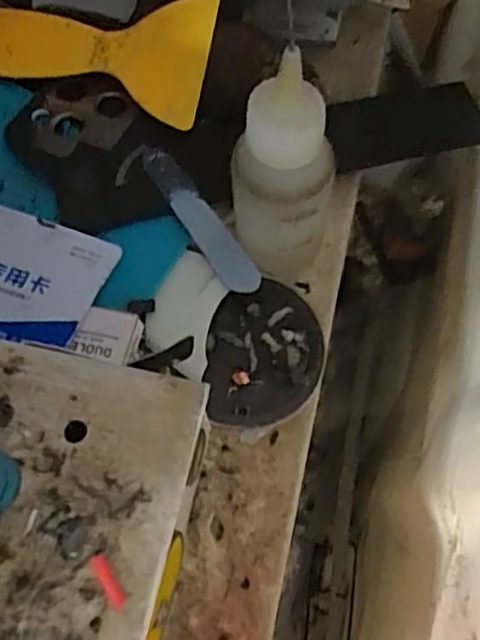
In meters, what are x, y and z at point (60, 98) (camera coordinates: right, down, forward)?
(-0.078, -0.097, 0.291)

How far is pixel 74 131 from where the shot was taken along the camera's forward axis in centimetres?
28.3

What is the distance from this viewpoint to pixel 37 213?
26.9 centimetres

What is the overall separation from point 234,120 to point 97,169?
0.196 ft

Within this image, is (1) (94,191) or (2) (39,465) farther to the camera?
(1) (94,191)

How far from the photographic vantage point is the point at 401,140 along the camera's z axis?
12.68 inches

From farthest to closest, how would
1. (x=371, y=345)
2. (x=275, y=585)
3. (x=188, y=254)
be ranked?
(x=371, y=345)
(x=188, y=254)
(x=275, y=585)

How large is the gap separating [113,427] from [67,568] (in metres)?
0.034

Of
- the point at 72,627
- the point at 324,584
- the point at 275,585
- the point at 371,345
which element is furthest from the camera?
the point at 324,584

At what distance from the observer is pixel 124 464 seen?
177mm

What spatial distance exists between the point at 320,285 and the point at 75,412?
0.407ft

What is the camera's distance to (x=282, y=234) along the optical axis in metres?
0.238

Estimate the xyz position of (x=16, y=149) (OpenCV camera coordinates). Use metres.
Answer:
(-0.093, -0.071, 0.283)

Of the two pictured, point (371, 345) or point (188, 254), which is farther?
point (371, 345)

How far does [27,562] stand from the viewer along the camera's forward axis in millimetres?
170

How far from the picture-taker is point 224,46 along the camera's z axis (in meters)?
0.274

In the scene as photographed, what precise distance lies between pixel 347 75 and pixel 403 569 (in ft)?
0.763

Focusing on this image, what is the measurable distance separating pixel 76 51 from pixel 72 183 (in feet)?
0.190

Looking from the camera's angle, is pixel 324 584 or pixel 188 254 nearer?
pixel 188 254

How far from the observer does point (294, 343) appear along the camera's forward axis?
0.264 meters

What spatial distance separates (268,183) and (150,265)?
0.070 metres

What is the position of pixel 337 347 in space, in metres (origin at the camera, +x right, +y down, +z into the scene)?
(0.059, 0.016, 0.414)

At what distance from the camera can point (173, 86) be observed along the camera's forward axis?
263mm
